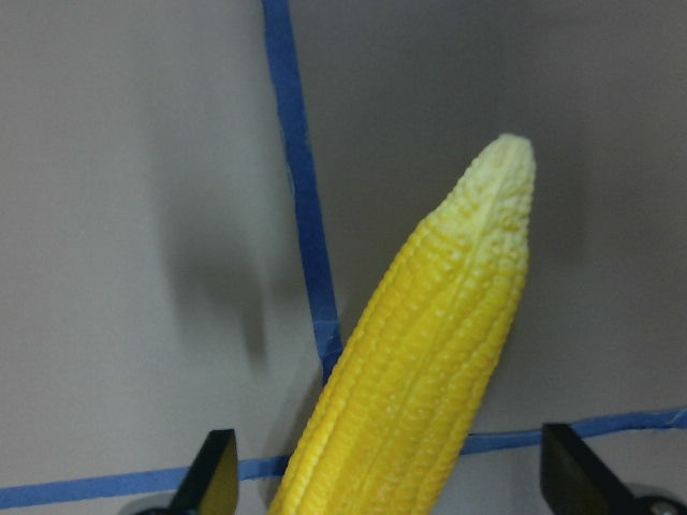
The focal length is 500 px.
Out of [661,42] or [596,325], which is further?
[596,325]

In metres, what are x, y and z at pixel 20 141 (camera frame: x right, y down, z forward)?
(-0.123, -0.043, 0.186)

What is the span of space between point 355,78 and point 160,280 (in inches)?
4.28

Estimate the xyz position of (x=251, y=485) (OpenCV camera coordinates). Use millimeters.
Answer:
(-45, 102, 223)

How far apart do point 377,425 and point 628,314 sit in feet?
0.384

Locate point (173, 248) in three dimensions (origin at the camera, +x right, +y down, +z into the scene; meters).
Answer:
(-0.070, -0.003, 0.197)

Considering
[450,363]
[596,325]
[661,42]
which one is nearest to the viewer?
[450,363]

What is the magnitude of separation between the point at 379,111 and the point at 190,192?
0.077 metres

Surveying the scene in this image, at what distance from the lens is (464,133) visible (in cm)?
18.5

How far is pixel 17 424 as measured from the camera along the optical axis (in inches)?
8.54

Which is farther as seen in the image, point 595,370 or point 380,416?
point 595,370

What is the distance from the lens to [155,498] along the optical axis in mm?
225

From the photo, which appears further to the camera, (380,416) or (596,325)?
(596,325)

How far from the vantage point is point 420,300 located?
159 millimetres

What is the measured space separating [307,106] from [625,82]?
11.5 centimetres

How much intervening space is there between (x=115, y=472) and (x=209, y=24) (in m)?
0.193

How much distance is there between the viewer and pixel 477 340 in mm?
157

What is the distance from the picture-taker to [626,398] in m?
0.215

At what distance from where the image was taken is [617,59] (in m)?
0.178

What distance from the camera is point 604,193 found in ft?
0.628

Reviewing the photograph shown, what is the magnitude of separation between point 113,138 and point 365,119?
3.68 inches

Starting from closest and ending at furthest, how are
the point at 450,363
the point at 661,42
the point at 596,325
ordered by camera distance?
the point at 450,363 < the point at 661,42 < the point at 596,325

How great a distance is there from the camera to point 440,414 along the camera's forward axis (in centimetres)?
15.9
